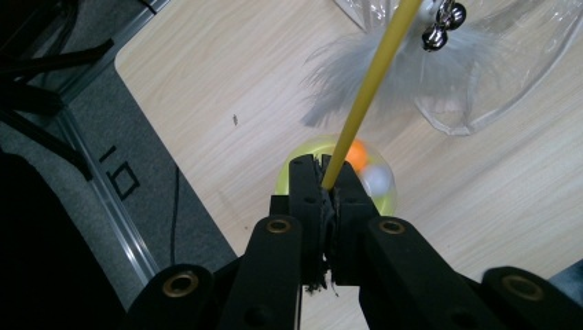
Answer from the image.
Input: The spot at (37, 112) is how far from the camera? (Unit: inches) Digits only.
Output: 48.4
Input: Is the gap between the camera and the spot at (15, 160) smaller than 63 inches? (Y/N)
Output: Y
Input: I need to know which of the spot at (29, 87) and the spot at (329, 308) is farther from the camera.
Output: spot at (29, 87)
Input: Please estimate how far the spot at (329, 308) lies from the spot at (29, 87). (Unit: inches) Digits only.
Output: 56.7
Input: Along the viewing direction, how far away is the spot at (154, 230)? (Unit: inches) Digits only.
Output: 46.6
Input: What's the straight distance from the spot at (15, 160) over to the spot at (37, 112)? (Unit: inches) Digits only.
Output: 8.9
